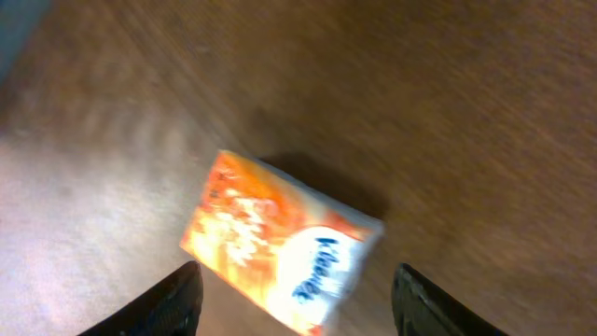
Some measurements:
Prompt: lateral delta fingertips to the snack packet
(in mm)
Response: Left 5 millimeters

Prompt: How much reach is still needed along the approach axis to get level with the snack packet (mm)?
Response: ~23 millimeters

